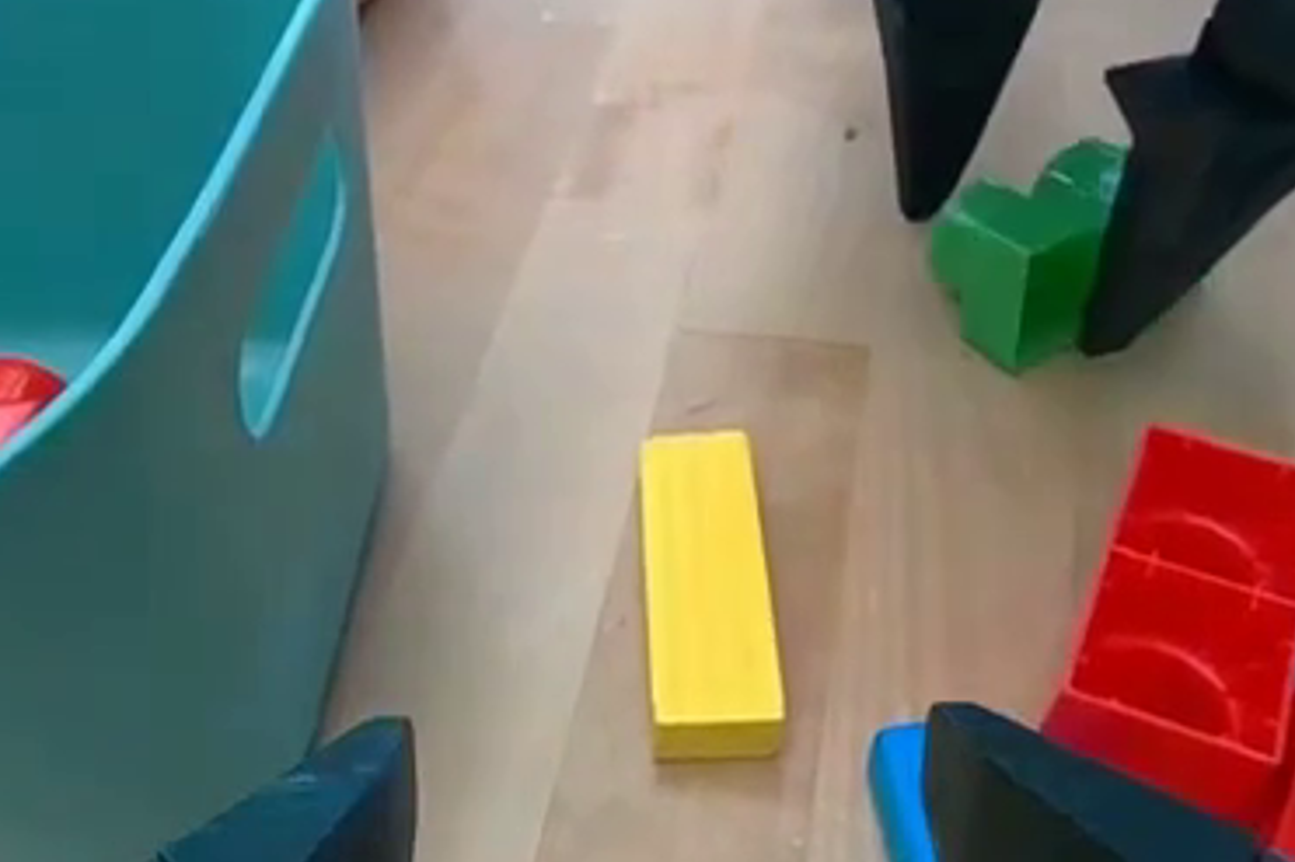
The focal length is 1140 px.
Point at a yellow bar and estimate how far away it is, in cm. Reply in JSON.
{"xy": [717, 650], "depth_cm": 21.1}
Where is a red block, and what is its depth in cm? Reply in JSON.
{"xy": [1174, 699], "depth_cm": 17.6}
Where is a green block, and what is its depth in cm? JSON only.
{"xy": [1017, 239], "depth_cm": 24.7}
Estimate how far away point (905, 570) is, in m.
0.235
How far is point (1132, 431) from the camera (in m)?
0.252
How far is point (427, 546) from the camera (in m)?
0.250
